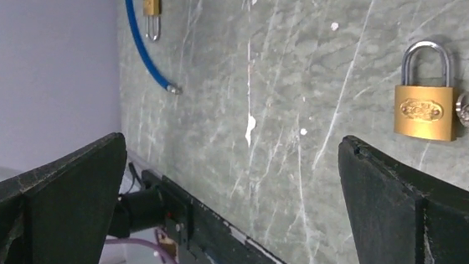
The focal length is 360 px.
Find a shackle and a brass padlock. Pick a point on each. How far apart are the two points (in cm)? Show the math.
Shackle: pixel (424, 44), depth ≈ 21.6 cm
Brass padlock: pixel (424, 107), depth ≈ 21.5 cm
Difference across the image ≈ 3.7 cm
Depth difference = 21.6 - 21.5 = 0.1 cm
Distance = sqrt(difference across the image^2 + depth difference^2) = sqrt(3.7^2 + 0.1^2) = 3.7 cm
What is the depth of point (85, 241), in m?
0.110
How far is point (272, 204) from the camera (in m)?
0.365
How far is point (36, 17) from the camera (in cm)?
71.7
